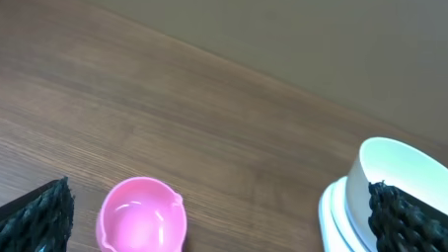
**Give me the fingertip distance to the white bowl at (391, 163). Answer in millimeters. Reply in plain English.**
The distance separating the white bowl at (391, 163) from the fingertips is 363 millimeters.

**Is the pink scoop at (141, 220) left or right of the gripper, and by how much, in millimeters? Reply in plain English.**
The sideways correction needed to align the end effector with the pink scoop at (141, 220) is 78 millimeters to the left.

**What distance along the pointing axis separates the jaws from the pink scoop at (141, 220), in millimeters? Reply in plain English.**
Projected onto the approach axis, the distance from the fingertips to the pink scoop at (141, 220) comes to 133 millimeters.

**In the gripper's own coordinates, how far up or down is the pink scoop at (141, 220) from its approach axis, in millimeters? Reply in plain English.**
In the gripper frame, the vertical correction needed to align with the pink scoop at (141, 220) is 161 millimeters down.

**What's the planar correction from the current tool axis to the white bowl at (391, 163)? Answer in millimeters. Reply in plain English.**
To line the gripper up with the white bowl at (391, 163) in its own frame, it should move 200 millimeters to the right and 185 millimeters down.

